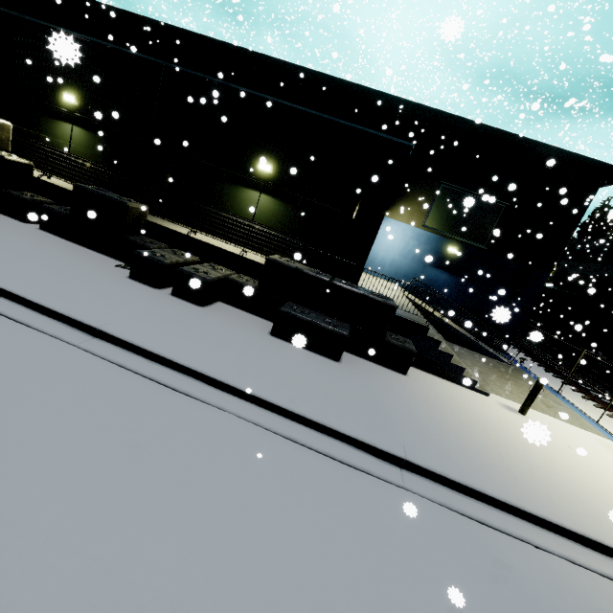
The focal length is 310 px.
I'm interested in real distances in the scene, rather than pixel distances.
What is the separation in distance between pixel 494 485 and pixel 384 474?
205 centimetres

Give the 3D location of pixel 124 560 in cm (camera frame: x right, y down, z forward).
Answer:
(-166, 231, 278)

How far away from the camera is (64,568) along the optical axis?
102 inches

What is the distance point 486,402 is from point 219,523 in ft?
27.6

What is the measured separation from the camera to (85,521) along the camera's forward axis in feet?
9.75

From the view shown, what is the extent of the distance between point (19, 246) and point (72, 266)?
5.01ft

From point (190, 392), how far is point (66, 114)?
13382mm

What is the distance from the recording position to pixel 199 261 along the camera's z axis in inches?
404

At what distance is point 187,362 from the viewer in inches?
220

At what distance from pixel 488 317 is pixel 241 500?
747 inches

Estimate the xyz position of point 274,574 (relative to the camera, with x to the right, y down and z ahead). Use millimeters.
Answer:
(-325, 2711, 3104)

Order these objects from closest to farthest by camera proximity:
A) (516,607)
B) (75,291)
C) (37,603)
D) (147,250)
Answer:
(37,603) < (516,607) < (75,291) < (147,250)

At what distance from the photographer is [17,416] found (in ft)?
12.4

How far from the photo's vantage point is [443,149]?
17.1m

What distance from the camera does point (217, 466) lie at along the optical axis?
4074mm

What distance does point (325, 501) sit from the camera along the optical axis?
4148mm

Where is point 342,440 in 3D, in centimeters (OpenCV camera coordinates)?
(62, 232, 531)

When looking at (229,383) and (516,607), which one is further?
(229,383)

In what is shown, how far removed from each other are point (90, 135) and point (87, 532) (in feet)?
46.3

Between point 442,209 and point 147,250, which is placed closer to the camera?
point 147,250

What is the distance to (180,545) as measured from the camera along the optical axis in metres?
3.05

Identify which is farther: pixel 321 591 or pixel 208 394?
pixel 208 394

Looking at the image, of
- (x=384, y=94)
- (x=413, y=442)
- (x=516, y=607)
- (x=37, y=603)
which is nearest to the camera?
(x=37, y=603)
